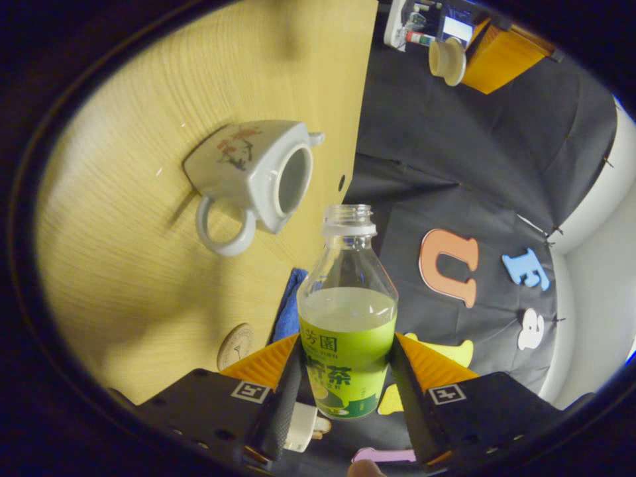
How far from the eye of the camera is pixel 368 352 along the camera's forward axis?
10.0cm

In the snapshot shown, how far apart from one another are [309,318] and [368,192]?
2.655ft

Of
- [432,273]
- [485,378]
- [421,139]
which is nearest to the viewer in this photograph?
[485,378]

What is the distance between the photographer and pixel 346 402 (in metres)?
0.108

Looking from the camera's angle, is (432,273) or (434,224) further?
(434,224)

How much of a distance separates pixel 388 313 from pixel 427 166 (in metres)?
0.958

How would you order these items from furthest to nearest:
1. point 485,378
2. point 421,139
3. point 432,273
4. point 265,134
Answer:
point 421,139 → point 432,273 → point 265,134 → point 485,378

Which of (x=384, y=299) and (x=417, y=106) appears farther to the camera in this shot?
(x=417, y=106)

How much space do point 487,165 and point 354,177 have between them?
25.62 inches

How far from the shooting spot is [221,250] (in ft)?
0.296

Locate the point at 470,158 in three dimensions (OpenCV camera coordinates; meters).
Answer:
(0.657, -0.419, 0.700)

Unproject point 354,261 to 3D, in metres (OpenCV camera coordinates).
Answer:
(0.020, 0.014, 0.112)

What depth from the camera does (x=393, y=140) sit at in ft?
2.587

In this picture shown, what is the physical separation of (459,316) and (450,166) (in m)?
0.735

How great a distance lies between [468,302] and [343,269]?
0.753 m

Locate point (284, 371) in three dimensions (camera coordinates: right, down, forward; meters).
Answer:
(-0.021, 0.077, 0.088)

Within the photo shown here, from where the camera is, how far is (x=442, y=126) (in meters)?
0.703

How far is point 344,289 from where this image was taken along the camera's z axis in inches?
4.23

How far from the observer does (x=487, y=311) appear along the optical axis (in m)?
0.576

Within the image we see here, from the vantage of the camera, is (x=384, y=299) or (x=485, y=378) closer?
(x=485, y=378)

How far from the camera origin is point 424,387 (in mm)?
62

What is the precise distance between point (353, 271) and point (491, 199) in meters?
1.159

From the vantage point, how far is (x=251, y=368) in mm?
88
